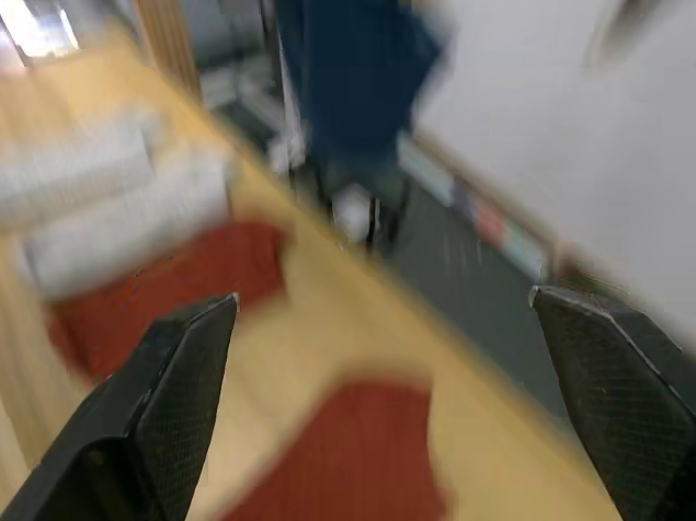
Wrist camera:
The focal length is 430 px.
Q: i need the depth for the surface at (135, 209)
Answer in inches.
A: About 15.1 inches from the camera.
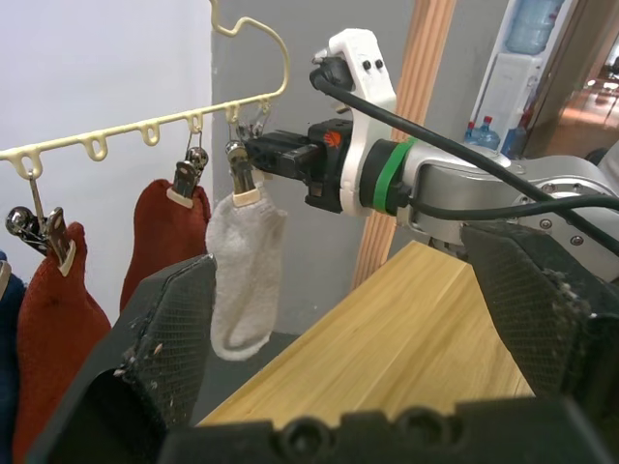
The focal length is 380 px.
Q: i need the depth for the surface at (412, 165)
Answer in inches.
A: About 8.9 inches from the camera.
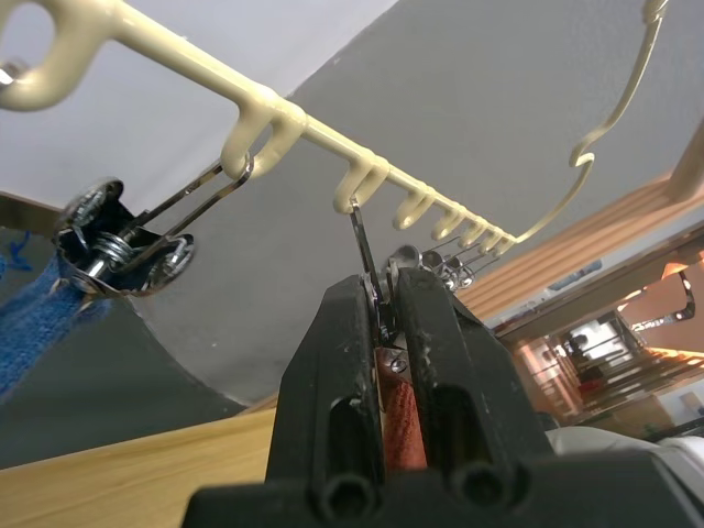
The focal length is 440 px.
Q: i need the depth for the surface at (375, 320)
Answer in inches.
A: About 3.9 inches from the camera.
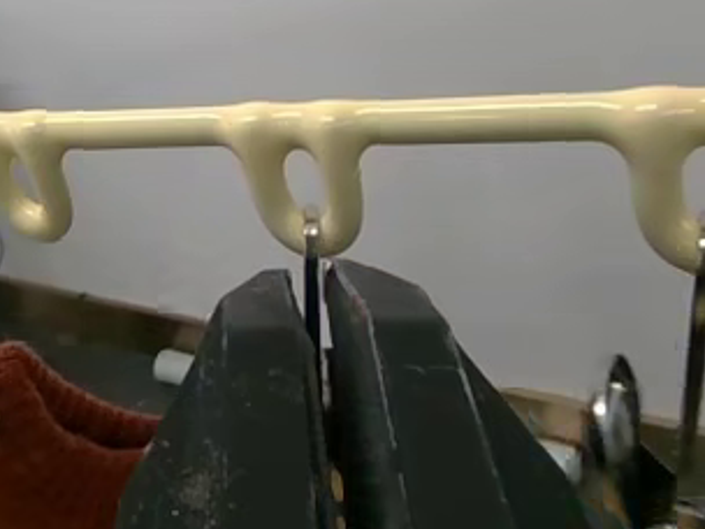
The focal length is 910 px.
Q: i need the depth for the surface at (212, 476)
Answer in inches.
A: About 2.6 inches from the camera.
